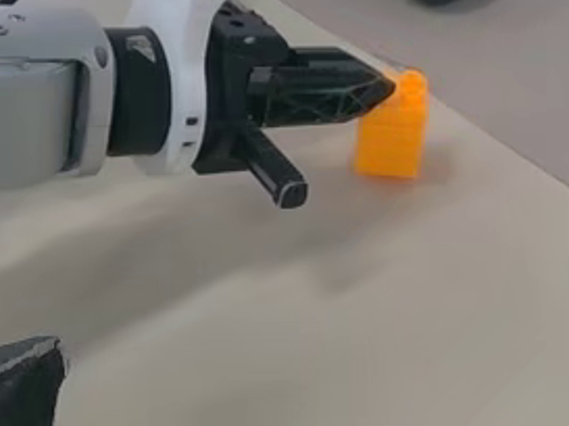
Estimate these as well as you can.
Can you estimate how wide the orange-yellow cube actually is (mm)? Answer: 30
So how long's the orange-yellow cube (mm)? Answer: 46
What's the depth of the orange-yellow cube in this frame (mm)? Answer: 381
